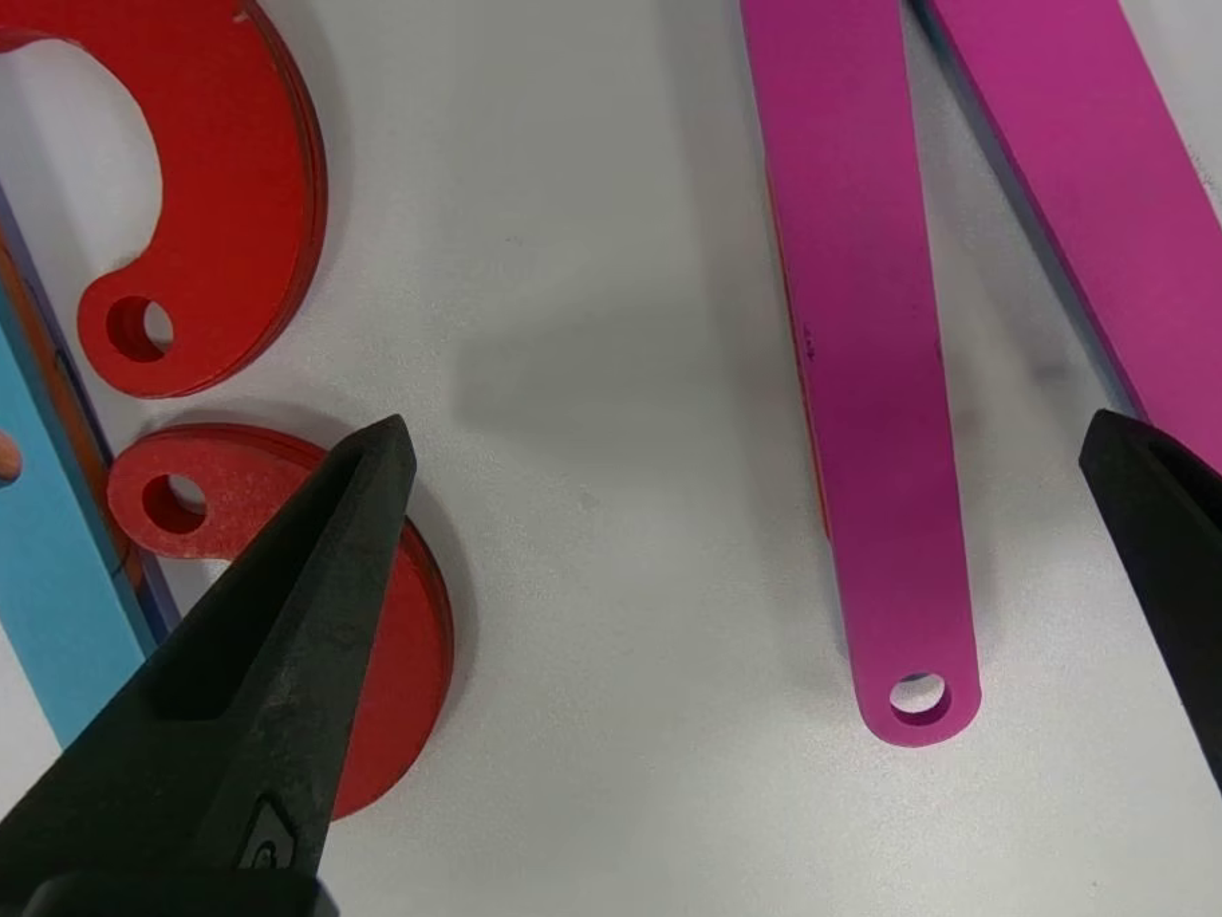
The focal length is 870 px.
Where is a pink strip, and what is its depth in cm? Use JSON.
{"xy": [826, 51], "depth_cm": 11.2}
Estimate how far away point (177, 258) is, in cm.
12.2
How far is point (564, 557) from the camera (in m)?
0.14
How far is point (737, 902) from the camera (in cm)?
16.3
